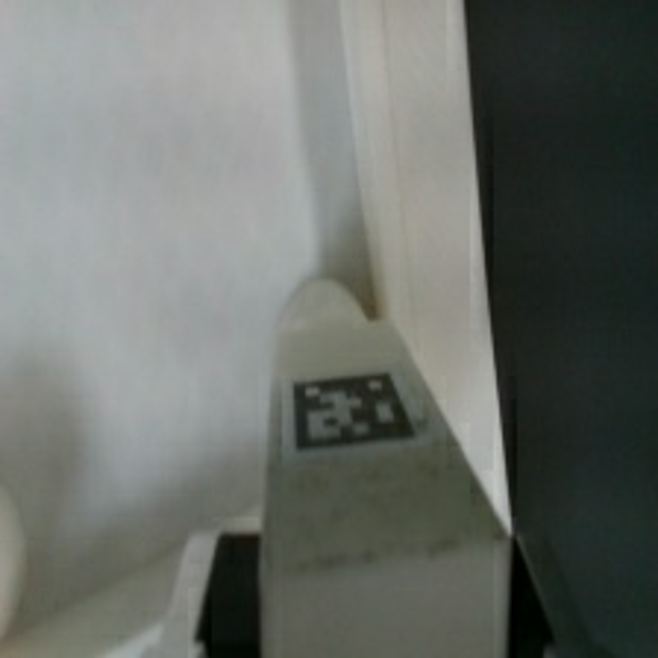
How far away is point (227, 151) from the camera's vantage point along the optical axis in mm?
139

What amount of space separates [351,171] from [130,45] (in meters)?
0.067

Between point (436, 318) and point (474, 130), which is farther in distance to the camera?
point (474, 130)

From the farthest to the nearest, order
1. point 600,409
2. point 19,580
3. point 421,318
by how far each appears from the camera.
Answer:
point 600,409
point 19,580
point 421,318

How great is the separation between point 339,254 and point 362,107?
0.035 meters

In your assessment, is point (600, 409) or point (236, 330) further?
point (600, 409)

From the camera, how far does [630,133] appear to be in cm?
15.5

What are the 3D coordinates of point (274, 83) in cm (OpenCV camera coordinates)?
(-1.8, -4.0, 13.8)

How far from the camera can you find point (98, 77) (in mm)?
133

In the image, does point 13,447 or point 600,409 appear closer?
point 13,447

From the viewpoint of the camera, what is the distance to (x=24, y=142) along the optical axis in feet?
0.436

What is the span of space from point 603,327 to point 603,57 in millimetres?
51

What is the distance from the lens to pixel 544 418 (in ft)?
0.536

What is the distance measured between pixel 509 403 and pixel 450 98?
0.071m

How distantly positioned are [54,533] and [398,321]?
11.4cm

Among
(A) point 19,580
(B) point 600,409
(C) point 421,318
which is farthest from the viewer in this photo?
(B) point 600,409

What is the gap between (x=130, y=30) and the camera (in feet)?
0.434

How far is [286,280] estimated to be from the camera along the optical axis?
0.146 metres

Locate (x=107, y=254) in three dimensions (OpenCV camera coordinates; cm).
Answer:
(-6.8, -1.2, 13.9)

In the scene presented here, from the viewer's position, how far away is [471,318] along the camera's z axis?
12.6cm

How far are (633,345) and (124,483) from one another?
6.87 inches

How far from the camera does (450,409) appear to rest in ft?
0.423

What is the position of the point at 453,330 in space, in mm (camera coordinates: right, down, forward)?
(33, 1, 126)
